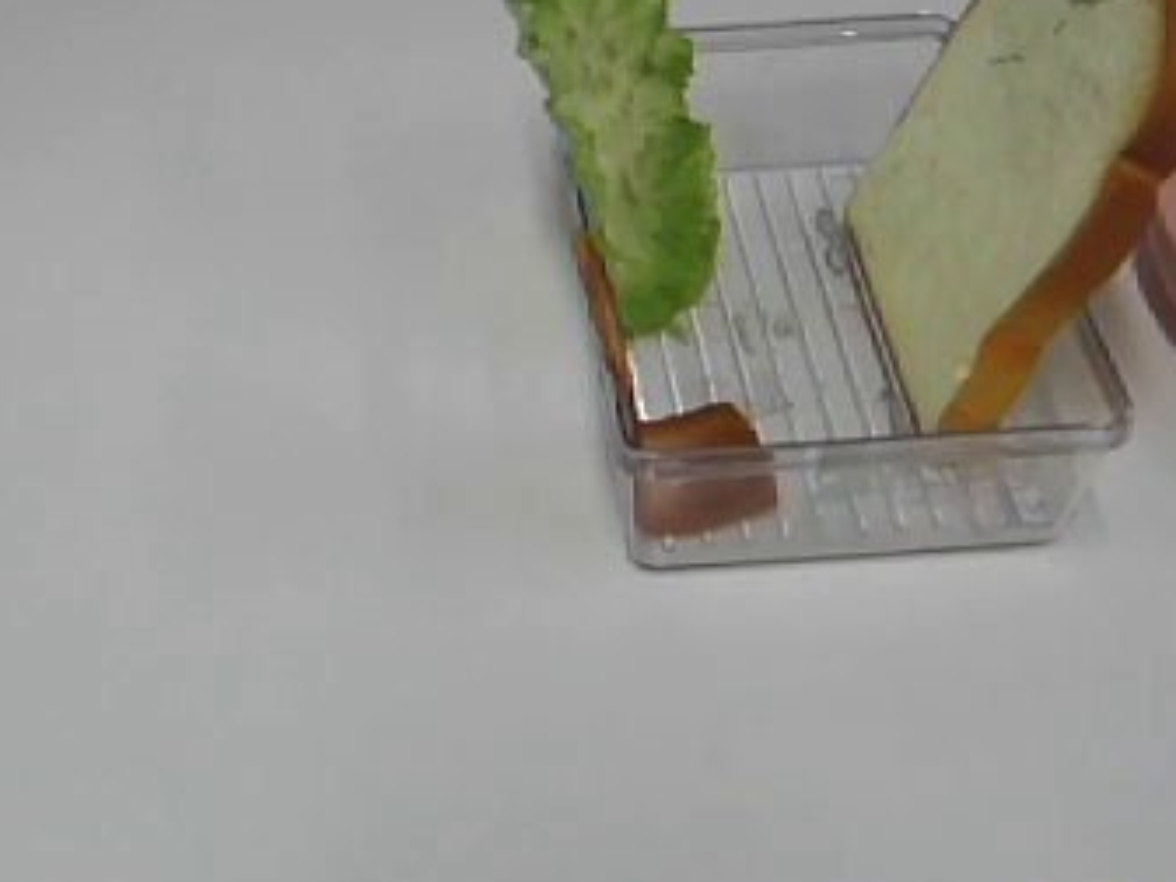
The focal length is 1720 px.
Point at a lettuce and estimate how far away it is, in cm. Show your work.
Location: (624, 134)
Opposite edges: (563, 152), (692, 106)
Apparent size = sqrt((692 - 563)^2 + (152 - 106)^2) = 137 px
Actual size: about 3.9 cm
Depth = focal length * actual size / apparent size = 1720 * 3.9 / 137 = 49.0 cm
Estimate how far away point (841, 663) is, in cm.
45.3
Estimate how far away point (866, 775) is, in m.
0.431
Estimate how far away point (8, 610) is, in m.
0.461
